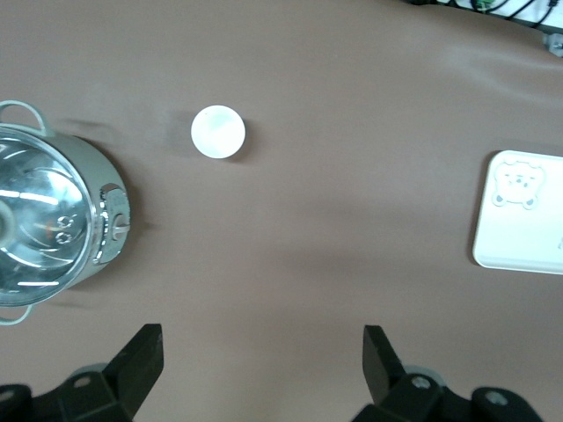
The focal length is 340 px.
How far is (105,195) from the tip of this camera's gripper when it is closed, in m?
0.42

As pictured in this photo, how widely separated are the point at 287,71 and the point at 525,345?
71.2 cm

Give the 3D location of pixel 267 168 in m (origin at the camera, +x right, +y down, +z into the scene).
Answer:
(-0.029, -0.081, 0.599)

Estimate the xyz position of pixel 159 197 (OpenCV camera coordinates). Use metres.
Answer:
(-0.216, -0.030, 0.591)

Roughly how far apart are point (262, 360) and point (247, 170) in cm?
35.8

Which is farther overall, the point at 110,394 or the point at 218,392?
the point at 218,392

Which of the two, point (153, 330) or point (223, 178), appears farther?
point (223, 178)

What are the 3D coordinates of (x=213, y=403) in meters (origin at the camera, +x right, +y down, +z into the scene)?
(-0.136, 0.362, 0.650)

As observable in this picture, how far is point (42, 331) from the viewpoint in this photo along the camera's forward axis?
23.86 inches

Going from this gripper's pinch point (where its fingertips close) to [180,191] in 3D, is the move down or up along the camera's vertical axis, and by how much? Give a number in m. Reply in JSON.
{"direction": "up", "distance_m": 0.103}

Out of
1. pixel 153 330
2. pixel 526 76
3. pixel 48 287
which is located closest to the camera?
pixel 153 330

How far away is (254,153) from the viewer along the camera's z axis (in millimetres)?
594

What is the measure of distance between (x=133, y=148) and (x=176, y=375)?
0.42 meters

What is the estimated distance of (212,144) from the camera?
52.1 cm

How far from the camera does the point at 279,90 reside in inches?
22.97

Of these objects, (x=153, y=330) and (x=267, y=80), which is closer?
(x=153, y=330)

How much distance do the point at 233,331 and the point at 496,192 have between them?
0.56 m

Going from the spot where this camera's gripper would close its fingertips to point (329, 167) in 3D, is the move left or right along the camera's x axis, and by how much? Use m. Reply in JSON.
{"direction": "right", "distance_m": 0.091}

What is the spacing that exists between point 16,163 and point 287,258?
447mm

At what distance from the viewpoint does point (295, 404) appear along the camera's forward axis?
0.66 m

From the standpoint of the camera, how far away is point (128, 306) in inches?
24.12

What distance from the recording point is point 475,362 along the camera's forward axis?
0.68 m

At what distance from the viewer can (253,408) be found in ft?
2.16

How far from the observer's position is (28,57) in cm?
54.5

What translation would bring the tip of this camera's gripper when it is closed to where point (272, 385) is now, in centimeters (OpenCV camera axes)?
(-1.3, 26.7, 49.0)

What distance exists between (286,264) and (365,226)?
0.528ft

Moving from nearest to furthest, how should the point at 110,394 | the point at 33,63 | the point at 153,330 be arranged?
the point at 110,394 → the point at 153,330 → the point at 33,63
